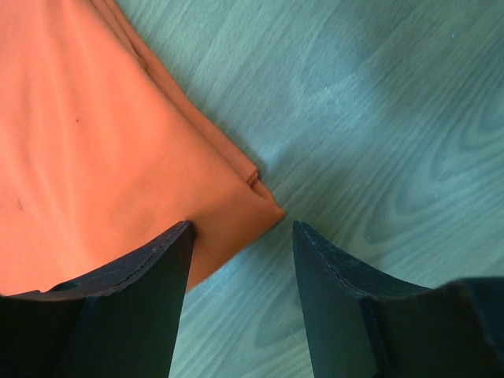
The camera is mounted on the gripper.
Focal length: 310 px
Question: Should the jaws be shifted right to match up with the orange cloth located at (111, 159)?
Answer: No.

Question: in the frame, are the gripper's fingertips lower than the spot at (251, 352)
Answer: No.

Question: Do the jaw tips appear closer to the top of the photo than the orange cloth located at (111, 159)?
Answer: No.

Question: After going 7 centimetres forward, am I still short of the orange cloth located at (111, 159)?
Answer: No.

